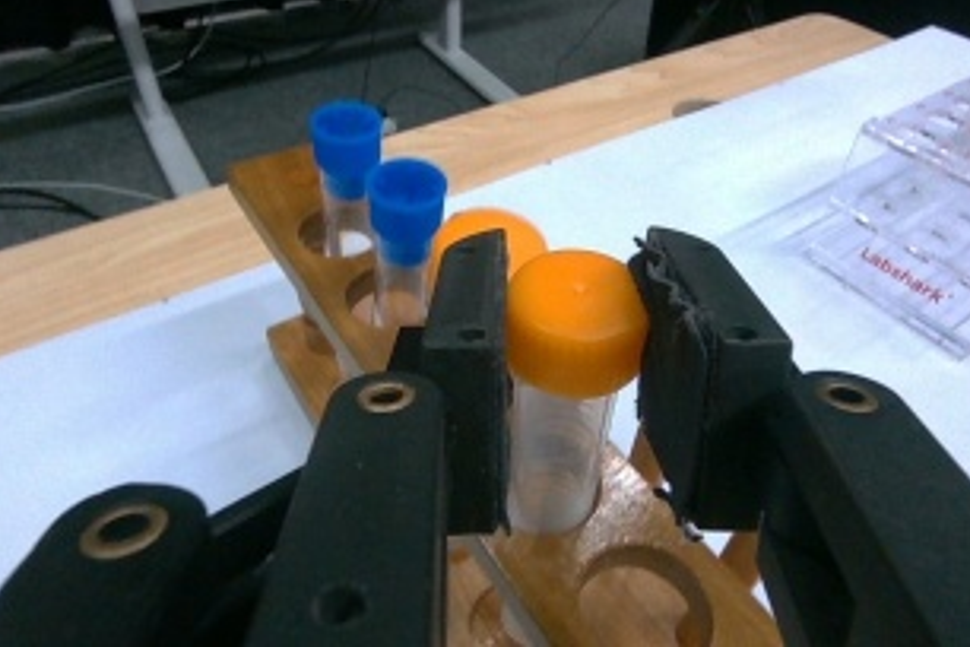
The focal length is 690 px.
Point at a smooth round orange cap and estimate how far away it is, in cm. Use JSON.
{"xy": [578, 321], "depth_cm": 8.6}
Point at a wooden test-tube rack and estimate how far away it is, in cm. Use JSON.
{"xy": [616, 581], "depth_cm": 12.2}
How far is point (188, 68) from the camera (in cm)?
173.5
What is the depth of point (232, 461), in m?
0.229
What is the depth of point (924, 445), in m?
0.063
